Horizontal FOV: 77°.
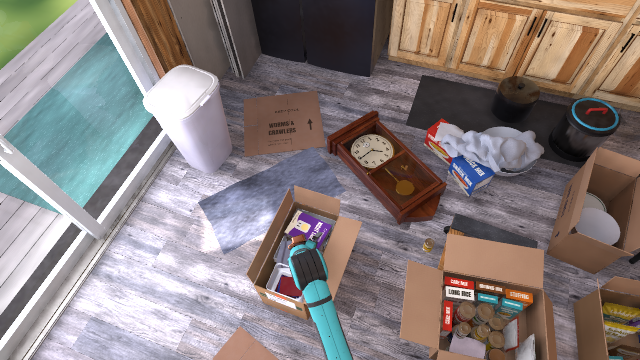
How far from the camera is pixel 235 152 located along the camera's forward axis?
2.851 metres

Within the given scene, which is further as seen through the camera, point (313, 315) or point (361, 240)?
point (361, 240)

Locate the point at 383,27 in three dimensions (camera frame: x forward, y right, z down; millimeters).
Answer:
(3106, 486, -1168)

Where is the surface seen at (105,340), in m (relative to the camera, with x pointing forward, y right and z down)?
(2.197, -1.162, 0.869)

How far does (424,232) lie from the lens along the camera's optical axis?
2.457 metres

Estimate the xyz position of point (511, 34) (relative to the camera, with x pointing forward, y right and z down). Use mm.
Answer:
(2663, 1257, -955)

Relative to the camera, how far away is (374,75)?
3203mm

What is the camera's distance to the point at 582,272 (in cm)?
228.2

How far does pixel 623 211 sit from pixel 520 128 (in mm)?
847

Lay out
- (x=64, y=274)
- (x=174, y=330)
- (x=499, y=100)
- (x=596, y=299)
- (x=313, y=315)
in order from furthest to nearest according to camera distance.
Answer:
1. (x=499, y=100)
2. (x=64, y=274)
3. (x=174, y=330)
4. (x=596, y=299)
5. (x=313, y=315)

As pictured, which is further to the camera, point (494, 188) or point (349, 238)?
point (494, 188)

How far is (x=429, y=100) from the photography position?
3.024 metres

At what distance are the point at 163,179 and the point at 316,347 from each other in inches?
59.17

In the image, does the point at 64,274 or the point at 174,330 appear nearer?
the point at 174,330

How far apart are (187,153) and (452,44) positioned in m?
1.988

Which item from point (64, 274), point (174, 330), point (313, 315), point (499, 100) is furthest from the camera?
point (499, 100)

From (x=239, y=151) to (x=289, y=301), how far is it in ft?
4.069

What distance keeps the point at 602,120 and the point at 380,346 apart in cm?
189.2

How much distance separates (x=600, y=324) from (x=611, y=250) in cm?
37.1

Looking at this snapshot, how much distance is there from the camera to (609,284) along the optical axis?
1.927 meters

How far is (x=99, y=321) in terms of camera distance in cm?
225.4

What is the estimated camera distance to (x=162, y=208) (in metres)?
2.630

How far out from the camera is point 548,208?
2507 mm
